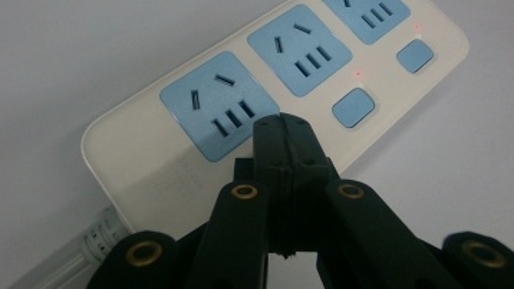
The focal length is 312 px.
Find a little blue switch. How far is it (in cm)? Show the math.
Position in the image: (353, 107)
Edges: (344, 96), (363, 118)
Apparent size = sqrt((363 - 344)^2 + (118 - 96)^2) = 29 px
Real size: about 1.1 cm
Distance from the camera = focal length * real size / apparent size = 312 * 1.1 / 29 = 11.8 cm
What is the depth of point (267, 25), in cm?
13.1
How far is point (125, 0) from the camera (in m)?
0.161
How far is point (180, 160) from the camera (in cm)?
10.9
